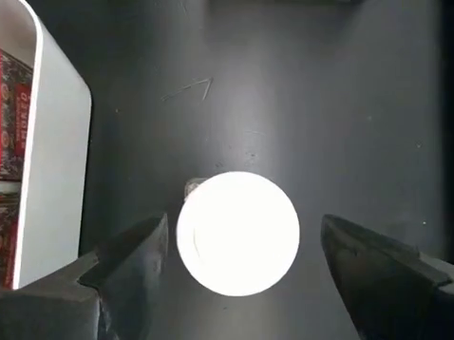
Please give the horizontal and the vertical move that line up the jaws with the white-lidded jar near 236,233. -> Left by 0.3cm, down by 0.6cm
From this vantage point, how far off is the white-lidded jar near 236,233? -> 11.5cm
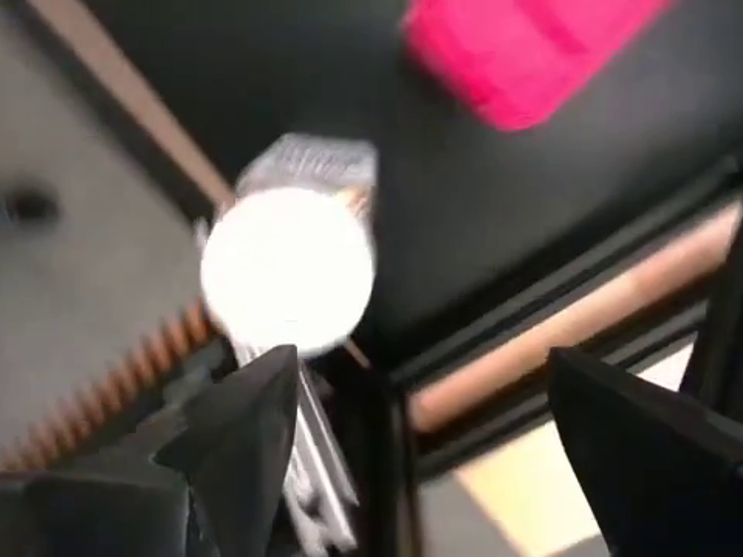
Please give the horizontal and the vertical move that line up the jaws with the white-lidded jar near 290,263. -> Left by 3.3cm, up by 1.3cm
From this vantage point, how far off is the white-lidded jar near 290,263? -> 13.2cm
